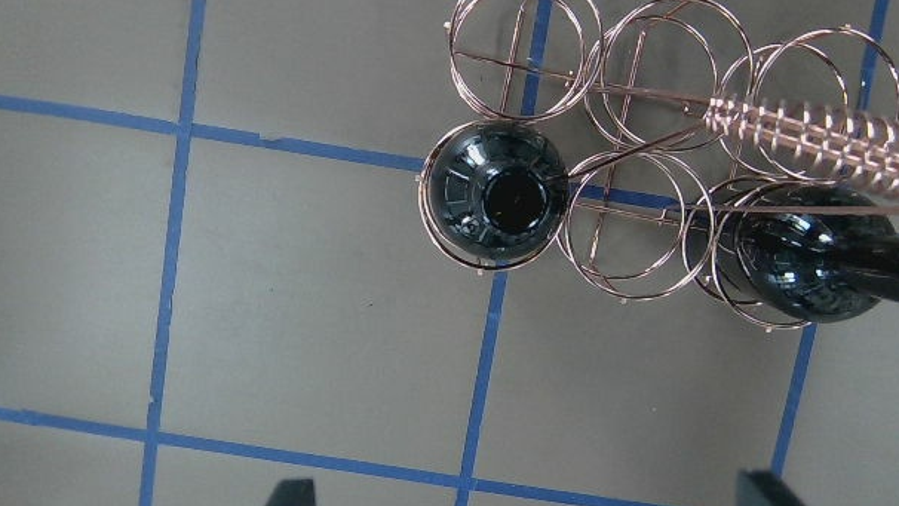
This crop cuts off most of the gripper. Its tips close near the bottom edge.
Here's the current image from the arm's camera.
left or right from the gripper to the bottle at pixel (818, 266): right
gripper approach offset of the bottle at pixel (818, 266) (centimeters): 17.7
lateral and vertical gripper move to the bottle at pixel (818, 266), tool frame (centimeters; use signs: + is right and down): [15.7, -2.7]
